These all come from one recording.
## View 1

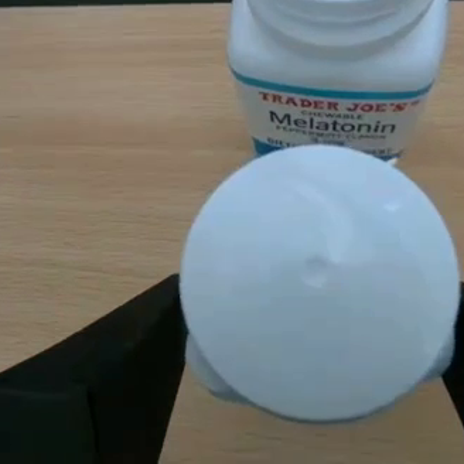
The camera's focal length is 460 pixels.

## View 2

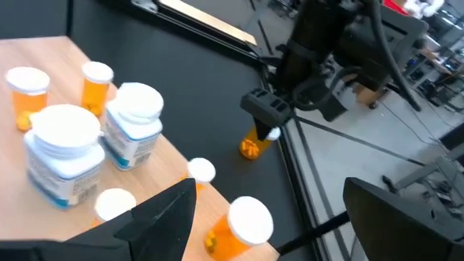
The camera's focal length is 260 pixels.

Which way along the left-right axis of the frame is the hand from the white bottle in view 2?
right

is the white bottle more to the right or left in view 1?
right

